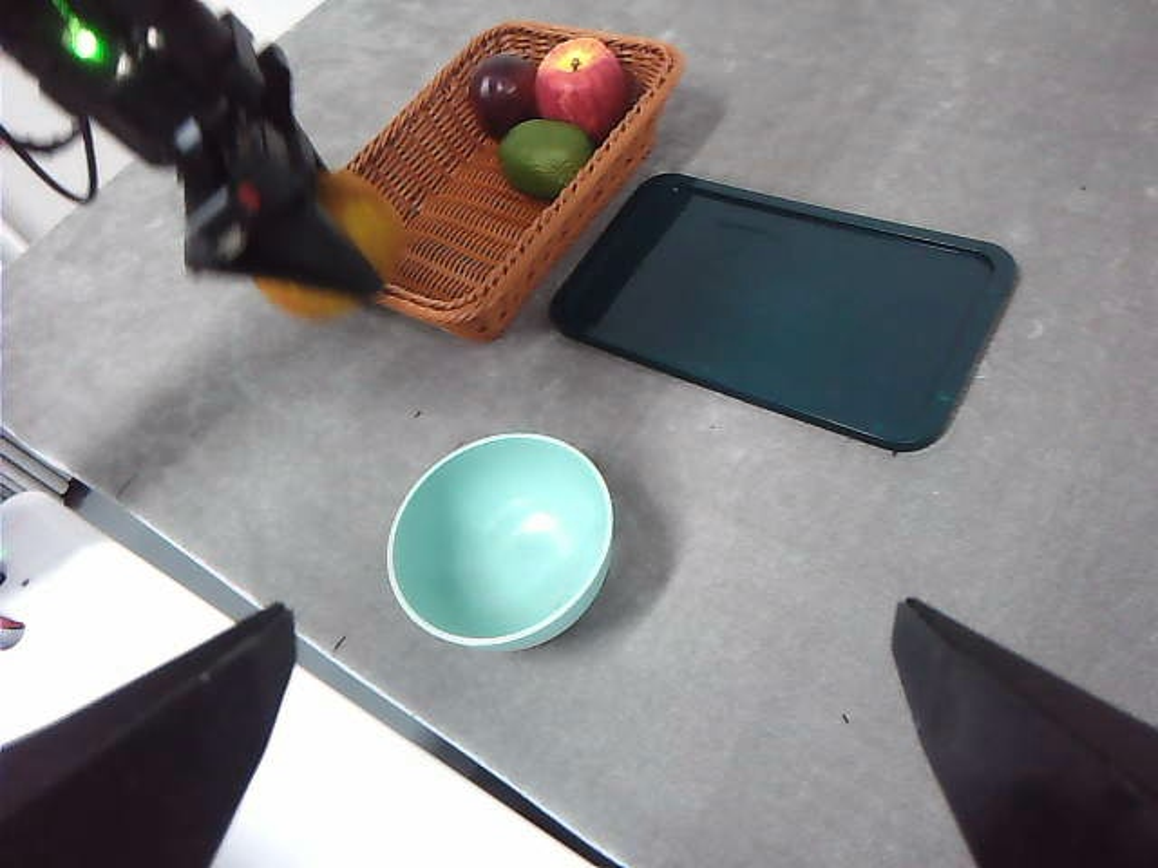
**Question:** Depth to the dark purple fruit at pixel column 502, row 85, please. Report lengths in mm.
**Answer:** About 615 millimeters.

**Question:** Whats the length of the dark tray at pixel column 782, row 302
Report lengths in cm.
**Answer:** About 26.9 centimeters.

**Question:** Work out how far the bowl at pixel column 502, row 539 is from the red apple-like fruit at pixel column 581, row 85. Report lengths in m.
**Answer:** About 0.336 meters.

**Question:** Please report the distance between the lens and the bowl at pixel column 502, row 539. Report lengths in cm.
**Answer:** About 46.8 centimeters.

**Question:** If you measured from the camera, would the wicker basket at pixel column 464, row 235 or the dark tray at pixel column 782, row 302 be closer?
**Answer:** The dark tray.

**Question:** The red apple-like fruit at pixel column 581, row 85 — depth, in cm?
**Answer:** About 58.8 centimeters.

